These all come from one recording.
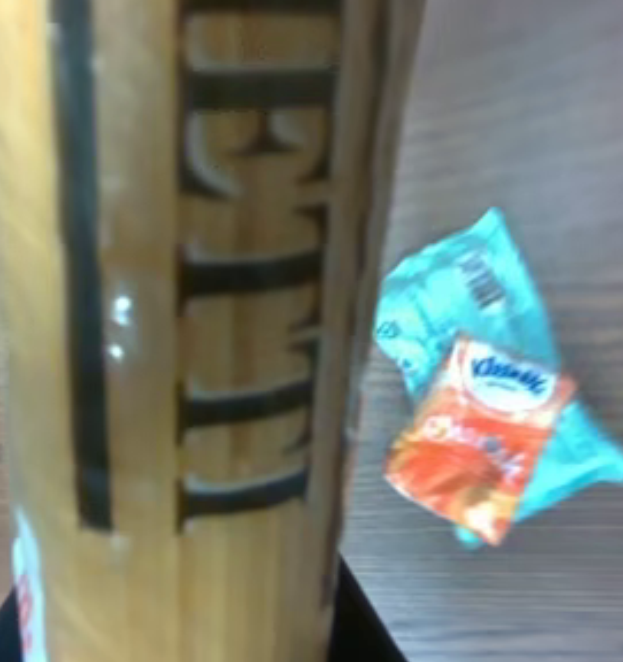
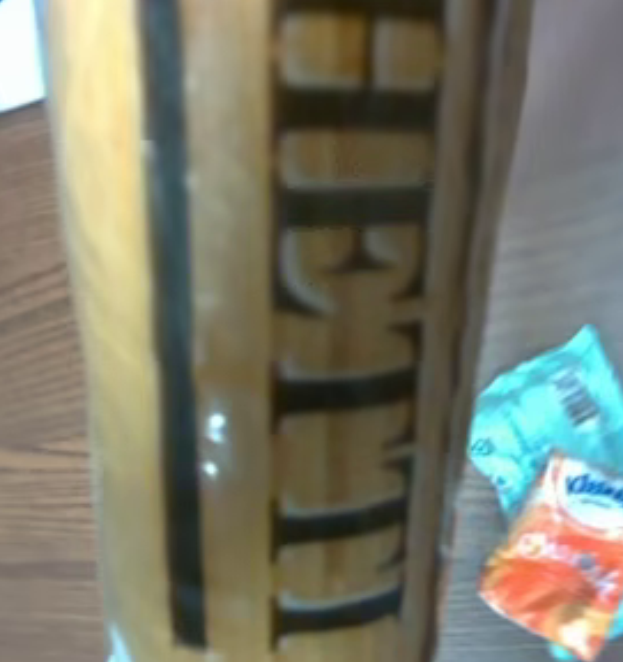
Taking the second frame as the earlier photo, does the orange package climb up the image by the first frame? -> yes
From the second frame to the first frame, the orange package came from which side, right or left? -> right
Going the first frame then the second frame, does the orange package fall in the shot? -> yes
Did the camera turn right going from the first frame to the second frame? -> no
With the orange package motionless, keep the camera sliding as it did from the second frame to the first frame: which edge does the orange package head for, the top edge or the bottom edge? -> the top edge
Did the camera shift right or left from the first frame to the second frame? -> left
